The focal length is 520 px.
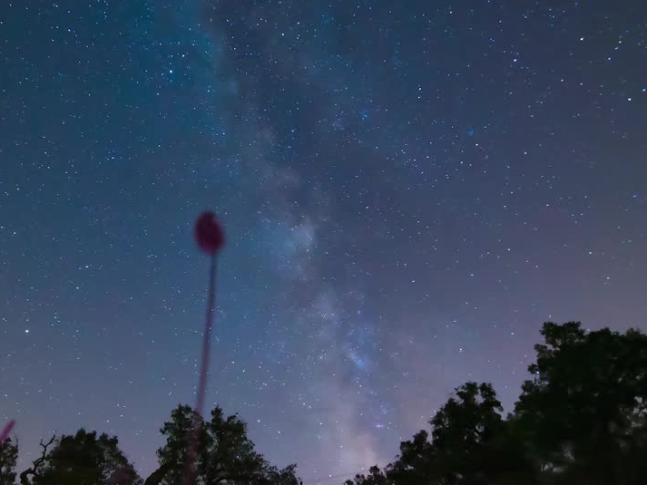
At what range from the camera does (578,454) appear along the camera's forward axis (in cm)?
2594

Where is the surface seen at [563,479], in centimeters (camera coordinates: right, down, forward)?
(668, 685, 1688)

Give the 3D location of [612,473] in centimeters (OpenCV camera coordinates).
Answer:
(1010, 837, 2146)

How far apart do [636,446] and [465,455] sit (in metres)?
17.1

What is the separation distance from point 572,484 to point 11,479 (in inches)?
1329

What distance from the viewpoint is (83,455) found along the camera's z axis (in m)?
35.7

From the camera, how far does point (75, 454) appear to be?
34787 mm

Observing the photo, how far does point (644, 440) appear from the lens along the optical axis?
78.9 ft

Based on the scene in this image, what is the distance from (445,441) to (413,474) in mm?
3305

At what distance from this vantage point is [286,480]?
138 feet

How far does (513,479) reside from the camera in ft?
48.2

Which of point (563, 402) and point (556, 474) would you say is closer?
point (556, 474)

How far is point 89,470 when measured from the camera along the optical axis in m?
34.4

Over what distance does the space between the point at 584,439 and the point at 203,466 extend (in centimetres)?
2443

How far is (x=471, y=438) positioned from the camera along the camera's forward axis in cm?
3947

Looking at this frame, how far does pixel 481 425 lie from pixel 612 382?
525 inches

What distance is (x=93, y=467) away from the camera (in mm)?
36154

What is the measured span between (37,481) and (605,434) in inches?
1274

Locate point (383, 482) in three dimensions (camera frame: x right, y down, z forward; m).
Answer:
(4.41, 19.98, 45.60)

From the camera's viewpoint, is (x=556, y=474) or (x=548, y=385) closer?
(x=556, y=474)

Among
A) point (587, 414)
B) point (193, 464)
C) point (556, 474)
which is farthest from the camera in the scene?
point (193, 464)

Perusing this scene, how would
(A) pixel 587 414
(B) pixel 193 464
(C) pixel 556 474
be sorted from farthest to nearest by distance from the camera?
1. (B) pixel 193 464
2. (A) pixel 587 414
3. (C) pixel 556 474
